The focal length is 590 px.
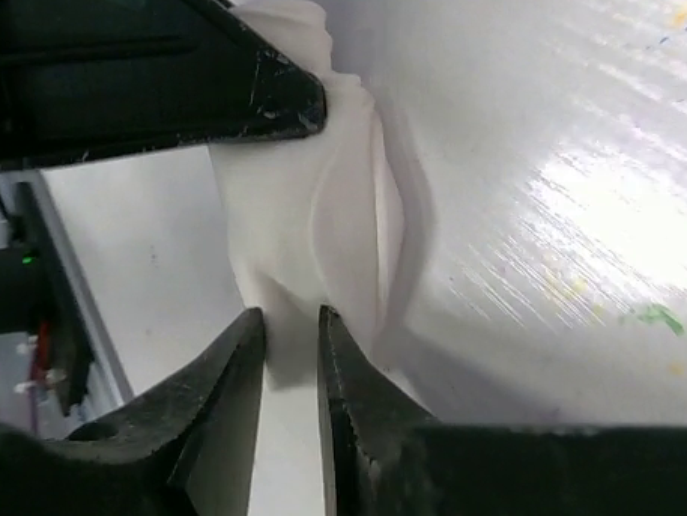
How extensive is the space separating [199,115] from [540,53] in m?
0.077

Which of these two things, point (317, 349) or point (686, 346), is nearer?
point (686, 346)

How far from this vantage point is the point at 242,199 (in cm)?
15.3

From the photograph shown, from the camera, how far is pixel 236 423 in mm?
118

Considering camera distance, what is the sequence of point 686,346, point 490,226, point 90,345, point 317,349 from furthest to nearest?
point 90,345 > point 317,349 > point 490,226 > point 686,346

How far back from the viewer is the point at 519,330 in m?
0.125

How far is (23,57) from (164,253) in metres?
0.153

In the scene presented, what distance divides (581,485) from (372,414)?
53 mm

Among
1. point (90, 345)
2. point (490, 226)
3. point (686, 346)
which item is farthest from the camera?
point (90, 345)

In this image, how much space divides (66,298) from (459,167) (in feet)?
1.099

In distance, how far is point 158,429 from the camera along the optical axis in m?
0.075

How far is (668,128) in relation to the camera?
0.330 feet

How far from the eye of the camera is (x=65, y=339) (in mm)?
384

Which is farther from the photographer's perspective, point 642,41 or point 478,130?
point 478,130

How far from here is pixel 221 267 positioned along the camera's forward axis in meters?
0.228

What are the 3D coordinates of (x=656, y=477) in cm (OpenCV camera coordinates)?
(1.7, 1.2, 3.3)

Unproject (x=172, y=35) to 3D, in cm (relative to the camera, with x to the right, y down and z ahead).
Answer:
(-3.9, -5.1, 13.2)

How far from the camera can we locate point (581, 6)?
111mm

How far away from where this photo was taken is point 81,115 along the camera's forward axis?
0.134 metres

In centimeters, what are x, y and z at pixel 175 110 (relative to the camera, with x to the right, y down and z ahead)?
(-4.0, -3.5, 13.8)

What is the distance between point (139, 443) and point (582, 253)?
86mm

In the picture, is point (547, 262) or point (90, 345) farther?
point (90, 345)

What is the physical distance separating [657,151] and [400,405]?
0.201ft
